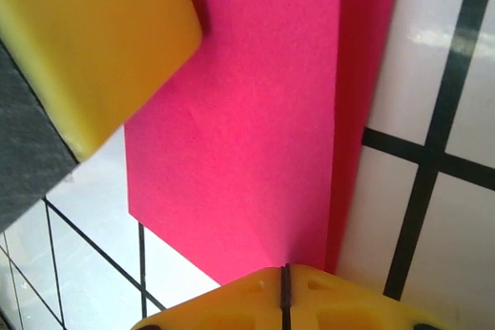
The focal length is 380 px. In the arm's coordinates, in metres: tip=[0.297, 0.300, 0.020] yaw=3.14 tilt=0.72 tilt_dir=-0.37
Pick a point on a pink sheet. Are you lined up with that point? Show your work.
Pink sheet: pixel (186, 167)
Where the gripper would land, going straight down: (306, 271)
Gap right in the image: about -0.040 m
Gap up in the image: about 0.024 m
Image right, in the arm's axes = (cos(yaw), sin(yaw)) = (cos(3.14), sin(3.14)) = (-1.000, 0.002)
Image up, in the arm's axes = (-sin(yaw), cos(yaw)) = (-0.002, -1.000)
Move = gap right * image right + gap up * image up = -0.040 * (-1.000, 0.002) + 0.024 * (-0.002, -1.000) = (0.040, -0.024) m
Goal = tip + move = (0.297, 0.300) + (0.040, -0.024) = (0.337, 0.276) m
Distance to move = sqrt(0.040^2 + (-0.024)^2) = 0.047 m
Lined up (within 0.02 m)? 0.047 >= 0.02, so no
